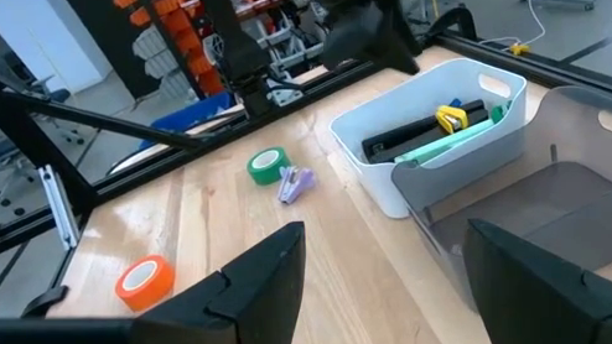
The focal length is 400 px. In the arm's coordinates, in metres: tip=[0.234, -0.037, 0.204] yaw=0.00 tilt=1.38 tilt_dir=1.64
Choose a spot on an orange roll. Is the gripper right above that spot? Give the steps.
Orange roll: at (143, 286)
Spot straight below the gripper: below the picture
Offset right in the picture ≈ -0.325 m
Offset up in the picture ≈ 0.231 m
Picture right, in the arm's axes = (cos(yaw), sin(yaw)) = (cos(0.00), sin(0.00)) = (1.000, 0.000)
Picture up, in the arm's axes = (-sin(yaw), cos(yaw)) = (0.000, 1.000)
Move = offset right * picture right + offset up * picture up = -0.325 * (1.000, 0.000) + 0.231 * (0.000, 1.000) = (-0.325, 0.231) m
Goal = tip + move = (0.234, -0.037) + (-0.325, 0.231) = (-0.091, 0.194) m
Distance to move = sqrt((-0.325)^2 + 0.231^2) = 0.399 m
Lined up (within 0.02 m)? 0.399 >= 0.02, so no
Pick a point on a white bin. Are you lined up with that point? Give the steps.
White bin: at (410, 103)
Spot straight below the gripper: below the picture
Offset right in the picture ≈ 0.023 m
Offset up in the picture ≈ 0.393 m
Picture right, in the arm's axes = (cos(yaw), sin(yaw)) = (cos(0.00), sin(0.00)) = (1.000, 0.000)
Picture up, in the arm's axes = (-sin(yaw), cos(yaw)) = (0.000, 1.000)
Move = offset right * picture right + offset up * picture up = 0.023 * (1.000, 0.000) + 0.393 * (0.000, 1.000) = (0.023, 0.393) m
Goal = tip + move = (0.234, -0.037) + (0.023, 0.393) = (0.257, 0.356) m
Distance to move = sqrt(0.023^2 + 0.393^2) = 0.394 m
Lined up (within 0.02 m)? 0.394 >= 0.02, so no
